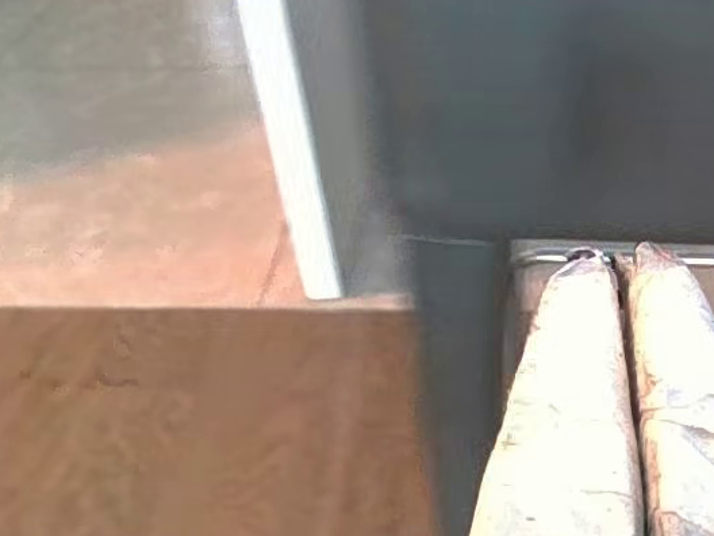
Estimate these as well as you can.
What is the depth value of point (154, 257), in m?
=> 1.22
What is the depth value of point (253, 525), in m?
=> 0.88
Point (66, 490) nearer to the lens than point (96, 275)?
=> yes
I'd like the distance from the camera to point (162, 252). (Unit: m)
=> 1.22
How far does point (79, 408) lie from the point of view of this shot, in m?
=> 1.03
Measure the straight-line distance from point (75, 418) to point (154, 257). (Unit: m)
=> 0.27
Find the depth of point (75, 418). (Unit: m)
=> 1.02
